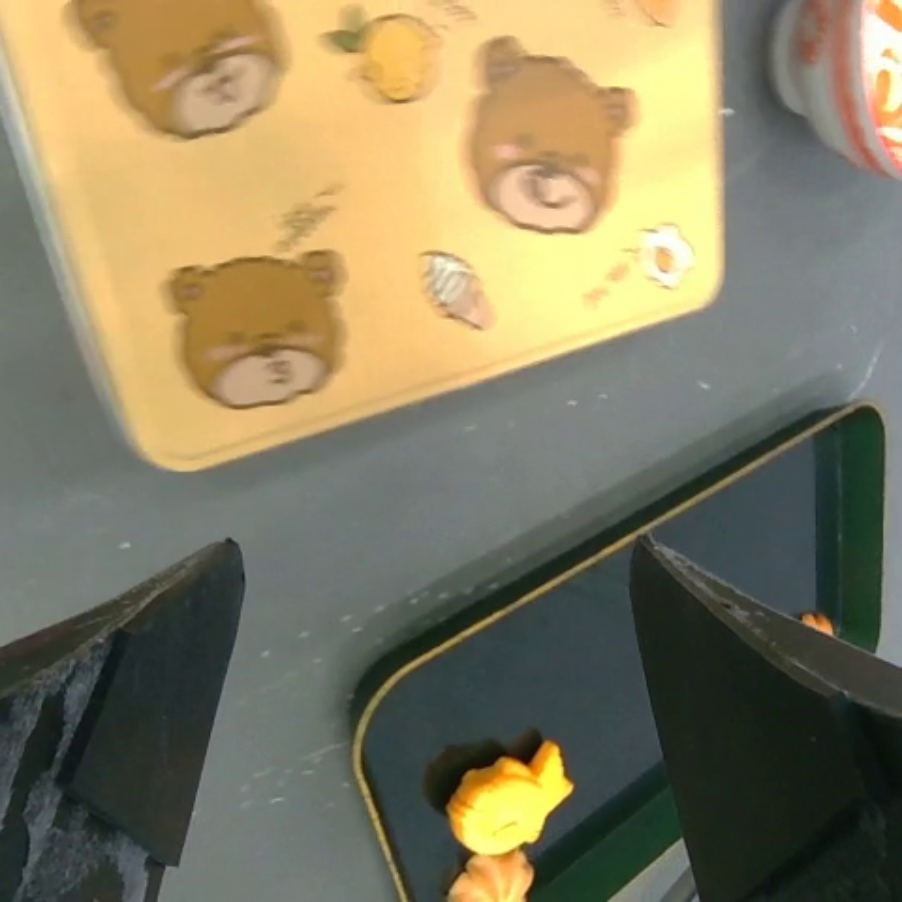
The fingertips would draw even with the tray located at (324, 215) after a forward move of 7.0 cm.
Aligning the TCP with the tray located at (324, 215) requires a shift to the left.
